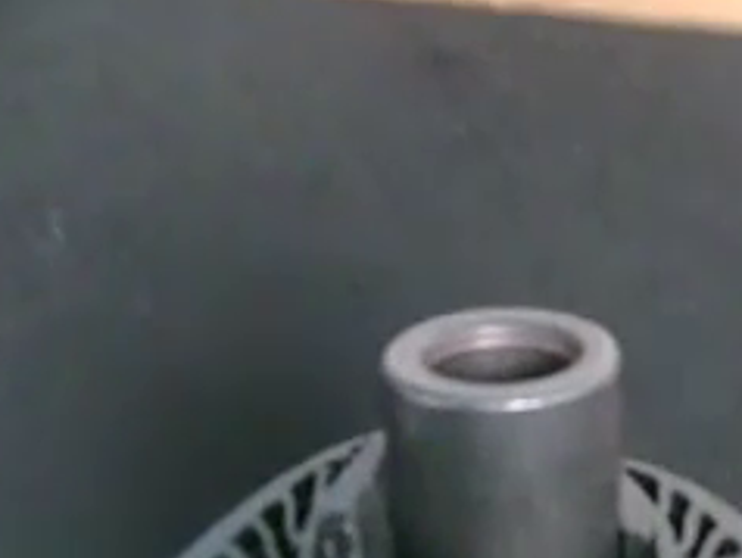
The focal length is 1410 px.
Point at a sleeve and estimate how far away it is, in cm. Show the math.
Pixel: (497, 515)
Opposite edges: (394, 552), (618, 545)
Span in the image = √((618 - 394)² + (552 - 545)²) = 224 px
Actual span ≈ 1.9 cm
Depth = focal length · actual span / span in the image = 1410 · 1.9 / 224 = 12.0 cm
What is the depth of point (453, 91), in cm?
33.2
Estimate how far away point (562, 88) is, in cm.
32.9
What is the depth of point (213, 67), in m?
0.348
